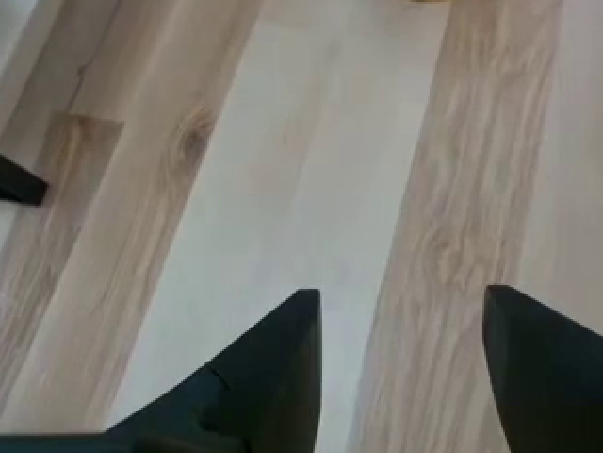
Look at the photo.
**Question:** Which lies at the greater depth: point (424, 282) or point (244, 87)?
**Answer:** Point (244, 87)

**Question:** So how far is point (63, 65) from point (434, 223)?
**Answer:** 7.4 inches

**Question:** Which one is less deep in the scene, point (46, 42) or point (434, 223)?
**Answer:** Point (434, 223)

**Question:** is point (63, 65) further away than 7 inches from cam
(Y/N)
**Answer:** Y

**Question:** How far away from the viewer does point (355, 446) sit?
**Answer:** 8.0 inches

**Question:** the depth at point (306, 250)?
**Answer:** 9.1 inches

